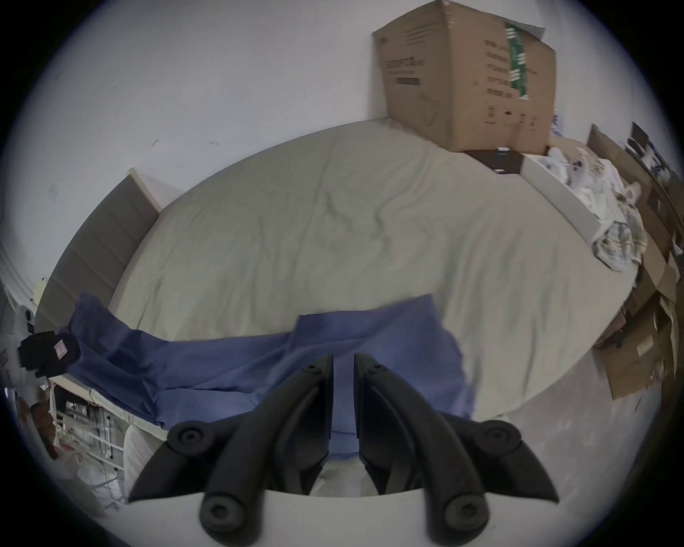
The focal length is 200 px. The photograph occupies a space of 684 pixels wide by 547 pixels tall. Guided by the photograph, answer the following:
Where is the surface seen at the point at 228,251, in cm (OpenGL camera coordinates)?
(-25.2, 5.0, -40.1)

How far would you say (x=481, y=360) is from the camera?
18.1cm

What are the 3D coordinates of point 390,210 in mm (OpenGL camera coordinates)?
(90, 119, -358)

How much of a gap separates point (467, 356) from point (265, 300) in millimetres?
289

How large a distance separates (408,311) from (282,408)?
7.86 inches

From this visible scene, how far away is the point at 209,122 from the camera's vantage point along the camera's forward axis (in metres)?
0.693

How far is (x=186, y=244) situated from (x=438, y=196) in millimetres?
672

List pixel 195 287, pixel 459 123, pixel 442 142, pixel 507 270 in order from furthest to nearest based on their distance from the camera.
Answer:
pixel 442 142 > pixel 459 123 > pixel 195 287 > pixel 507 270

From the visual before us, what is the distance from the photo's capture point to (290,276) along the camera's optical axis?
316 mm

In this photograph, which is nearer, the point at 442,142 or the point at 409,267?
the point at 409,267

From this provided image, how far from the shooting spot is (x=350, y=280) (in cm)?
28.8

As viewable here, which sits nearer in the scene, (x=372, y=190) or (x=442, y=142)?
(x=372, y=190)

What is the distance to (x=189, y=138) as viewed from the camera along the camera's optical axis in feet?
2.342

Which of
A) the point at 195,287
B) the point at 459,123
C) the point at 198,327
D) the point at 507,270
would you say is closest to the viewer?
the point at 507,270

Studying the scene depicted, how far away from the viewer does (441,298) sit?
24.0 cm

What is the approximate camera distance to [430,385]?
0.579 feet

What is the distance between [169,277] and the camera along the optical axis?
0.414 metres

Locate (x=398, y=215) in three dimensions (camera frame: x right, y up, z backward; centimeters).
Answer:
(10.2, 10.5, -34.6)

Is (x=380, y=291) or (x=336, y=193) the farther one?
(x=336, y=193)

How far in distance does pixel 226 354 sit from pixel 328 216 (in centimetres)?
30.4

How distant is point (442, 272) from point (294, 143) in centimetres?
88.7

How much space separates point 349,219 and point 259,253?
183mm

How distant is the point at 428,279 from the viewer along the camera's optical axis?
0.261m
